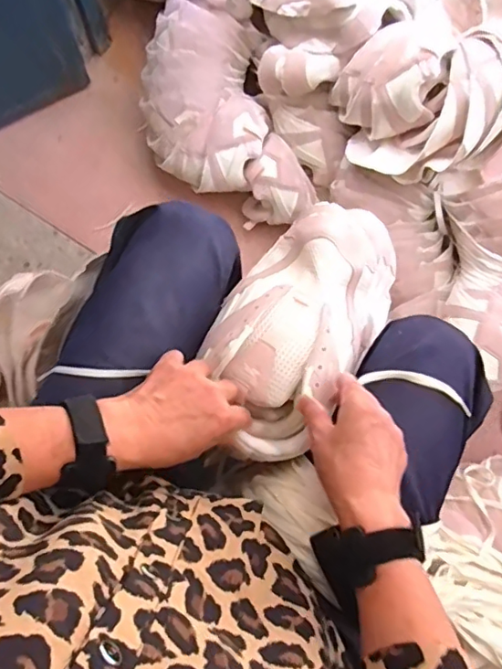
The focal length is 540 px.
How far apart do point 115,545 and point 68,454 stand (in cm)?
7.3

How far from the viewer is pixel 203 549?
352 mm

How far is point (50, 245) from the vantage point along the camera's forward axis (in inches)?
38.70

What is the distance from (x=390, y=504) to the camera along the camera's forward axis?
14.69 inches

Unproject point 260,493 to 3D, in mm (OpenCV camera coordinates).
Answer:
(9, 143, 485)

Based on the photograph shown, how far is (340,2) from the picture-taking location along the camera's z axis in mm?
801

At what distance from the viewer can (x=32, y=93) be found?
38.15 inches

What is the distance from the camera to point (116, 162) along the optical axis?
1020 mm

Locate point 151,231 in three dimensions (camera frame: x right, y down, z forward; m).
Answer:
(-0.089, -0.093, 0.498)

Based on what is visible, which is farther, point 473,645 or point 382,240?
point 473,645

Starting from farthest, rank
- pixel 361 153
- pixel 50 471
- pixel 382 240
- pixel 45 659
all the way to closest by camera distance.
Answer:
pixel 361 153 > pixel 382 240 > pixel 50 471 > pixel 45 659

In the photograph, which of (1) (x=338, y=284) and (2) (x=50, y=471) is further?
(1) (x=338, y=284)

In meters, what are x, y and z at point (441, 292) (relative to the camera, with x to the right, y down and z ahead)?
(0.291, -0.065, 0.830)

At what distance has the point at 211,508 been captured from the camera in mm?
397

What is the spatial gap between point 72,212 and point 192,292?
0.604 m

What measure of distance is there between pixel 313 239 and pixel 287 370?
12.7 cm

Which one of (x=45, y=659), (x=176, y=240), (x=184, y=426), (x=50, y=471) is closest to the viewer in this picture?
(x=45, y=659)

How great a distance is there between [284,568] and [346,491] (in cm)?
7.1

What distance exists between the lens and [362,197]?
853mm

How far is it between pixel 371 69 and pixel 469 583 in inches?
27.77

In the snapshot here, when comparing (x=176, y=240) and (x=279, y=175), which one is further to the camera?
(x=279, y=175)

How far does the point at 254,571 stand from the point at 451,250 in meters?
0.645

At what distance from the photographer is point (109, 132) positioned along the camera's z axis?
3.382 ft
